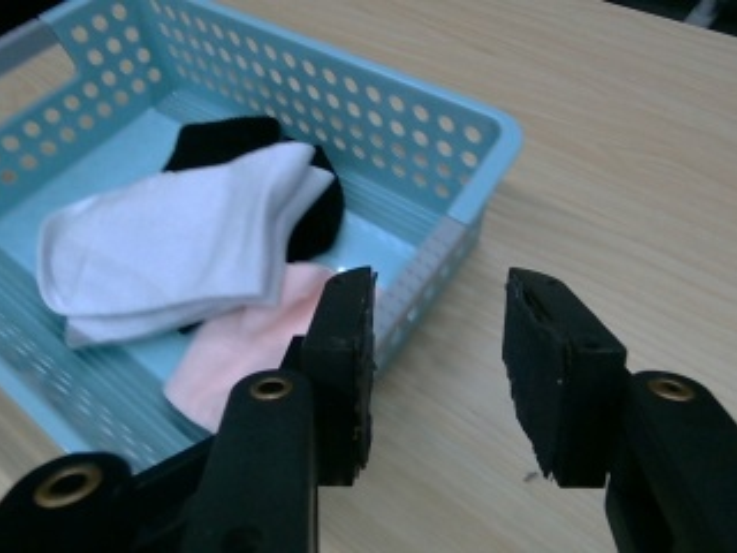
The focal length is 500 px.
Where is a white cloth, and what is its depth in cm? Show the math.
Pixel: (160, 254)
Edges: (40, 283), (299, 217)
Size in the image = √((299 − 40)² + (283 − 217)²) = 267 px
True size ≈ 13.7 cm
Distance = focal length × true size ÷ size in the image = 500 × 13.7 ÷ 267 = 25.7 cm
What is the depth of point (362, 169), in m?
0.31
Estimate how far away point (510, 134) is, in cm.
22.1
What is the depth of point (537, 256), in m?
0.28
